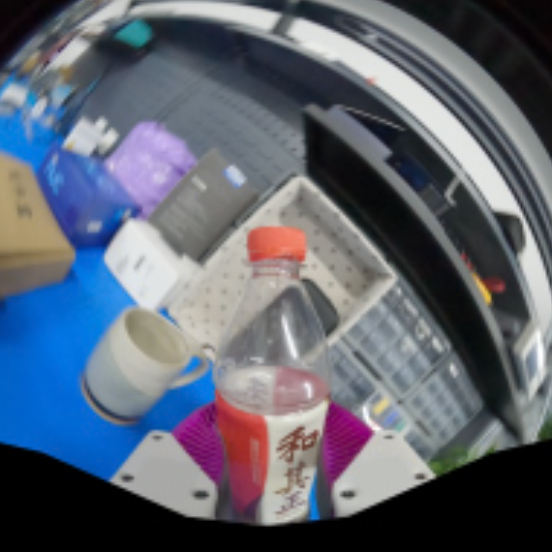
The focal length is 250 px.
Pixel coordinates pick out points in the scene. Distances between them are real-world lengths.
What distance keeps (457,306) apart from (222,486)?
0.578m

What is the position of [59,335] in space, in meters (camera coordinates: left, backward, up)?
(0.237, -0.194, -0.060)

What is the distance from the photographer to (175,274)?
38.1cm

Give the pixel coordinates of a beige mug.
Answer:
(146, 355)

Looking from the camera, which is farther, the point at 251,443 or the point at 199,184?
the point at 199,184

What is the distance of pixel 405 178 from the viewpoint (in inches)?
20.96

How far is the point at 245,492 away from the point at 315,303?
1.064 ft

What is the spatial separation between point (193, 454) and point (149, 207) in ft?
1.634

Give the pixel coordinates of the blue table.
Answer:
(30, 335)

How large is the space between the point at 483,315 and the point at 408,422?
0.986ft

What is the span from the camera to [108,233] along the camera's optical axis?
1.286 ft

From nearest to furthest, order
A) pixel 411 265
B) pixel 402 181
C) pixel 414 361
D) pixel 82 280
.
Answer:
pixel 82 280
pixel 402 181
pixel 414 361
pixel 411 265

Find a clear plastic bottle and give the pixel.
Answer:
[280, 379]

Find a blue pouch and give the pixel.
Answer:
[91, 199]

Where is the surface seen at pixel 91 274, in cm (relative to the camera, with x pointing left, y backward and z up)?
(29.1, -32.4, 0.8)

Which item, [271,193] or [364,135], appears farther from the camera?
[271,193]

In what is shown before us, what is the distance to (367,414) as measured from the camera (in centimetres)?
45.6

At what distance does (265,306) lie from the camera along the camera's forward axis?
0.105 metres

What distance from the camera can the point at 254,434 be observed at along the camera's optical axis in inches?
3.51

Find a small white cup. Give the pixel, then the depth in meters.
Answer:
(129, 370), 0.164 meters

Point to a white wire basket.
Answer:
(379, 326)

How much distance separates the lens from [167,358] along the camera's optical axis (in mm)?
228

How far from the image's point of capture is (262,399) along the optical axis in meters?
0.091
